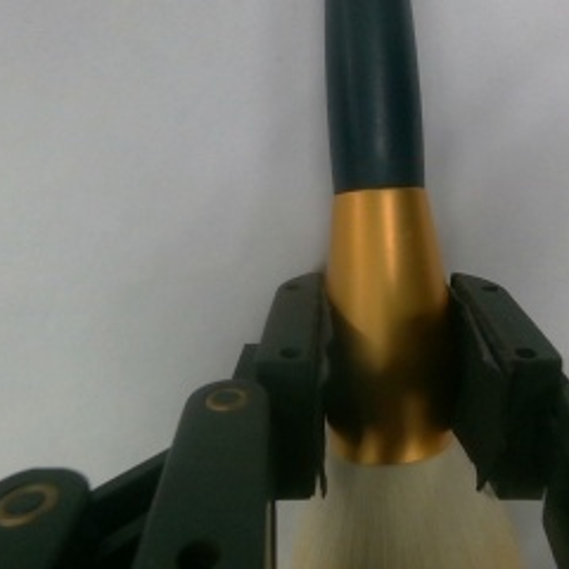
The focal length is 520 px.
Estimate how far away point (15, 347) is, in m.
0.111
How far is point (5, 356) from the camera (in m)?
0.111
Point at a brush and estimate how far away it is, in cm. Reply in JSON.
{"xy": [378, 271], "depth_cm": 7.7}
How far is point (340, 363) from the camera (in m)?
0.081
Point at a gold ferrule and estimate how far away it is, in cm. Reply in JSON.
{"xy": [390, 382], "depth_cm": 7.9}
